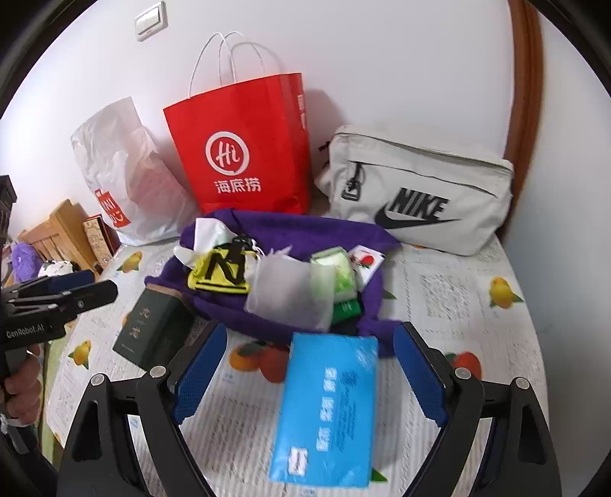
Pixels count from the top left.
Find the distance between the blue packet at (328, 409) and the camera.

0.174 metres

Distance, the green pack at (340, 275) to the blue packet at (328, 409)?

0.168 metres

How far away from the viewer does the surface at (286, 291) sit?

0.299 metres

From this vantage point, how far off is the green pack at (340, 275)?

0.300 metres

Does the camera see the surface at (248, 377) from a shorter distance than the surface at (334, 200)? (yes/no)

yes

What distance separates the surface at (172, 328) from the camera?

0.263 metres

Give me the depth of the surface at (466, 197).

0.301 metres

